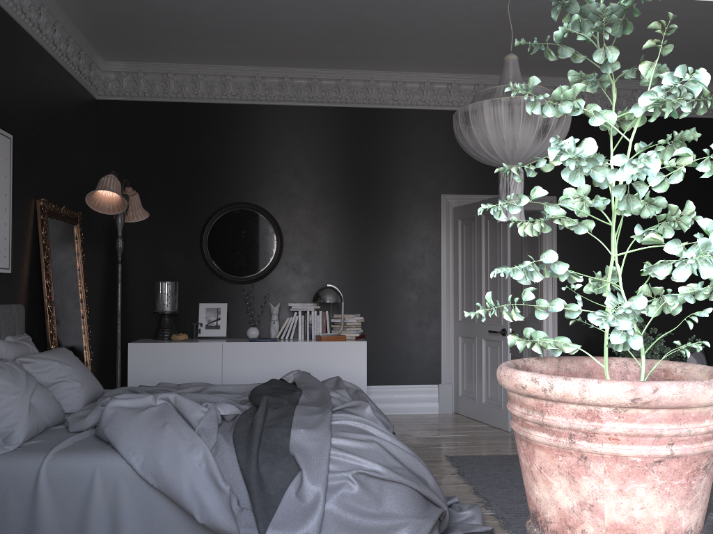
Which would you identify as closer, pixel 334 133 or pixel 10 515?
pixel 10 515

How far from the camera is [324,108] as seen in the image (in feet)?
23.2

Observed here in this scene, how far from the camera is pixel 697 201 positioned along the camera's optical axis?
748cm

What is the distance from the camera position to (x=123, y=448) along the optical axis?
10.1 feet

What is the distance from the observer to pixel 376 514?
2942 mm

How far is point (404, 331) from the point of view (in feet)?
23.3

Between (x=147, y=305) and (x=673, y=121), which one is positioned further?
(x=673, y=121)

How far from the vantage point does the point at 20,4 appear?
485 centimetres

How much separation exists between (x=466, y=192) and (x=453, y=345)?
1789mm

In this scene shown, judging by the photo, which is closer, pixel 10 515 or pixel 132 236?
pixel 10 515

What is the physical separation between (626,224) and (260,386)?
5.23 m

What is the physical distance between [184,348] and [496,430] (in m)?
3.25

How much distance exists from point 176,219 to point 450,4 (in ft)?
11.9

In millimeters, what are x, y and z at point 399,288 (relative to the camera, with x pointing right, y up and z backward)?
(493, -102, -7103)

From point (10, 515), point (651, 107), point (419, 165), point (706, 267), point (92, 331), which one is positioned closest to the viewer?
point (706, 267)

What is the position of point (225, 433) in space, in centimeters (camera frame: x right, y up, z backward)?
(-69, -82, -327)

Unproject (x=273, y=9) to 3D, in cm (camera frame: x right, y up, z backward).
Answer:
(-74, 240, -549)

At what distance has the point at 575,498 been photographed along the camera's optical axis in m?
0.93

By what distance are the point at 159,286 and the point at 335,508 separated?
430cm

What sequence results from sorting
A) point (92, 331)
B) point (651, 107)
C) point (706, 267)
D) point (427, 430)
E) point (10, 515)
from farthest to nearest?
point (92, 331) > point (427, 430) > point (10, 515) > point (651, 107) > point (706, 267)

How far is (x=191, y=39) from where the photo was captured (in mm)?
6151

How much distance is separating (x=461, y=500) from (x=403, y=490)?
3.99ft

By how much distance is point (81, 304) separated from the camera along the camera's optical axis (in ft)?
19.9
